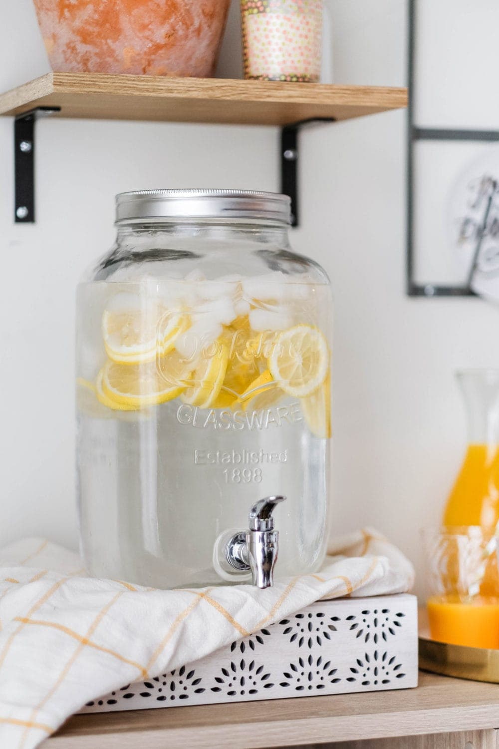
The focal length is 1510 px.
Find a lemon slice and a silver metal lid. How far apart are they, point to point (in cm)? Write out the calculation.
Lemon slice: pixel (144, 382), depth ≈ 99.8 cm
Silver metal lid: pixel (203, 206), depth ≈ 101.0 cm
Offset across the image ≈ 12.4 cm
Depth offset = 101.0 − 99.8 = 1.2 cm
Straight-line distance = √(offset across the image² + depth offset²) = √(12.4² + 1.2²) = 12.5 cm
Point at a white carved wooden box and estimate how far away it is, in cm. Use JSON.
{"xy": [293, 657], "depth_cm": 99.2}
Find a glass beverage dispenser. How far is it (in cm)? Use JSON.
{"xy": [203, 393], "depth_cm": 99.9}
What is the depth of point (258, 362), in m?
1.006
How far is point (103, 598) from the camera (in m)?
0.949
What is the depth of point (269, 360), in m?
1.008
